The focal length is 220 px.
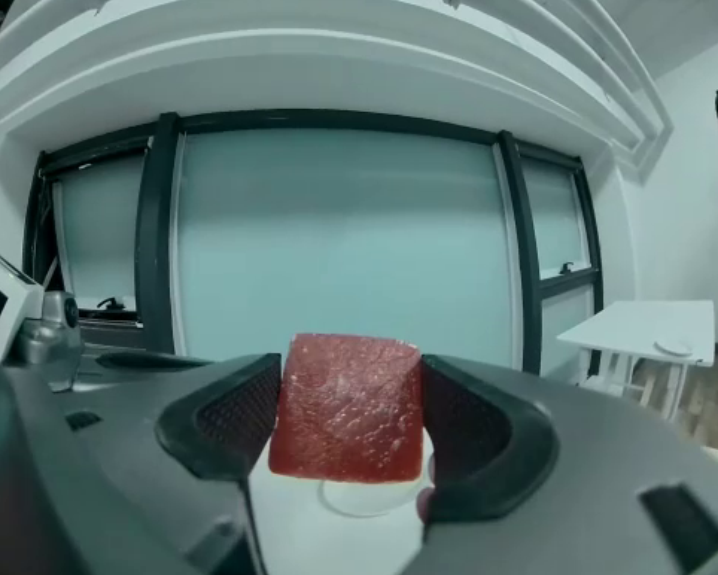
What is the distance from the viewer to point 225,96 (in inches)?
22.31

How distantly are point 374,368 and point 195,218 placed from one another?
3.093ft

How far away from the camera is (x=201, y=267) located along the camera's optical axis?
75.0 cm

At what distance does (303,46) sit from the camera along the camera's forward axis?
1.478 feet

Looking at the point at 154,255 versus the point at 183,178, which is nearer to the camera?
the point at 154,255

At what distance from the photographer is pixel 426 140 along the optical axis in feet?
3.04

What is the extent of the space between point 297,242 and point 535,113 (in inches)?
50.99

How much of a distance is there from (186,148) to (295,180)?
0.51 meters

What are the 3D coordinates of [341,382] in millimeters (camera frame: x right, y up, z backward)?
(-7, -40, -94)

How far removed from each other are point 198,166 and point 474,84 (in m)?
1.16

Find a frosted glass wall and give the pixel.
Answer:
(343, 256)

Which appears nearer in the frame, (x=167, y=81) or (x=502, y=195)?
(x=167, y=81)

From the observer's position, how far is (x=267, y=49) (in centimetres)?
42.5

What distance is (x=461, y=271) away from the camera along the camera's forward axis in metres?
1.01

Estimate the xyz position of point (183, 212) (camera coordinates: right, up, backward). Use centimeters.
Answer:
(-69.0, 27.4, -70.9)

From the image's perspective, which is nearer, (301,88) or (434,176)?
(301,88)

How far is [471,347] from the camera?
1055mm

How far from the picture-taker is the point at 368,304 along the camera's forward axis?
0.92 metres
